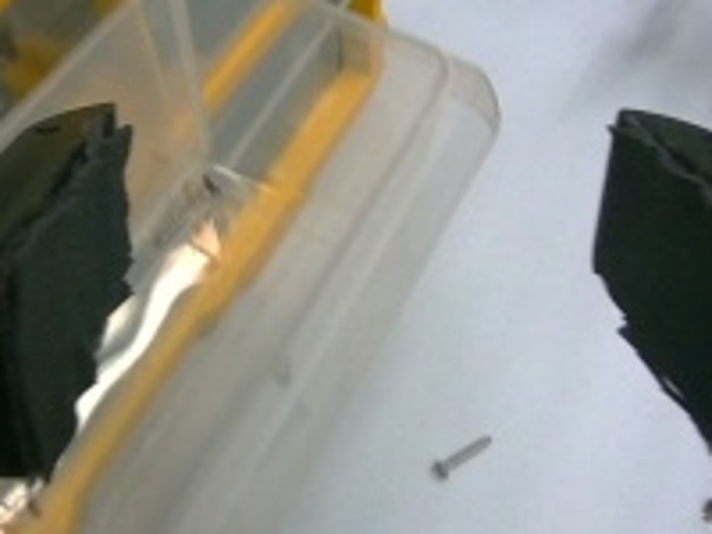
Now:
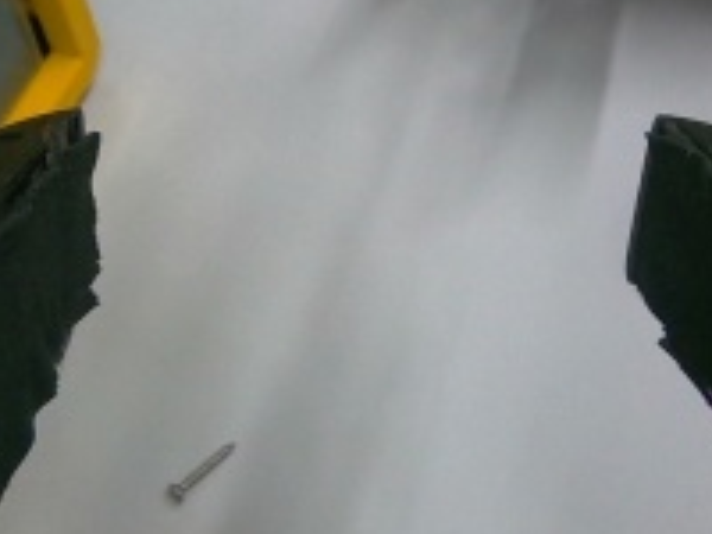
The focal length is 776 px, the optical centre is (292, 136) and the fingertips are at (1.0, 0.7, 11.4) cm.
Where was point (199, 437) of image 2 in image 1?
[461, 426]
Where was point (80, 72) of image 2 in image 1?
[367, 88]
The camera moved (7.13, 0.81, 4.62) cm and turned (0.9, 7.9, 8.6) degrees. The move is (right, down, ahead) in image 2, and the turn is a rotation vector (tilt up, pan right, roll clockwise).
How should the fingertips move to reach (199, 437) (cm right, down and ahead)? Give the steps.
Match in image 1: (461, 426)
Lens distortion: small
Without the rotation = (461, 426) rotated by (-0.9, -7.9, -8.6) degrees = (394, 413)
Shift in x = 394 − 199 = 195 px
Pixels from centre = 394 − 292 = 102 px
Depth = (focal length × move right − pixels from centre × move ahead) ÷ shift = (776 × 7.13 − 102 × 4.62) ÷ 195 = (5532.88 − 471.24) ÷ 195 = 5061.64 ÷ 195 = 26.0 cm
Right of the camera = (x − centre x) × depth ÷ focal length = (199 − 292) × 26.0 ÷ 776 = -3.1 cm
Down from the camera = (y − centre y) × depth ÷ focal length = (437 − 136) × 26.0 ÷ 776 = 10.1 cm
Offset = (right, down, depth) − fingertips = (-3.1, 10.1, 26.0) − (1.0, 0.7, 11.4) = (-4.1, 9.4, 14.6) cm
Between the fingers? no
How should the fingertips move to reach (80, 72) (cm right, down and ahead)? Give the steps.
Match in image 1: (367, 88)
Lens distortion: small
Without the rotation = (367, 88) rotated by (-0.9, -7.9, -8.6) degrees = (253, 98)
Shift in x = 253 − 80 = 173 px
Pixels from centre = 253 − 292 = -39 px
Depth = (focal length × move right − pixels from centre × move ahead) ÷ shift = (776 × 7.13 − (-39) × 4.62) ÷ 173 = (5532.88 − (-180.18)) ÷ 173 = 5713.06 ÷ 173 = 33.0 cm
Right of the camera = (x − centre x) × depth ÷ focal length = (80 − 292) × 33.0 ÷ 776 = -9.0 cm
Down from the camera = (y − centre y) × depth ÷ focal length = (72 − 136) × 33.0 ÷ 776 = -2.7 cm
Offset = (right, down, depth) − fingertips = (-9.0, -2.7, 33.0) − (1.0, 0.7, 11.4) = (-10.0, -3.4, 21.6) cm
Between the fingers? no
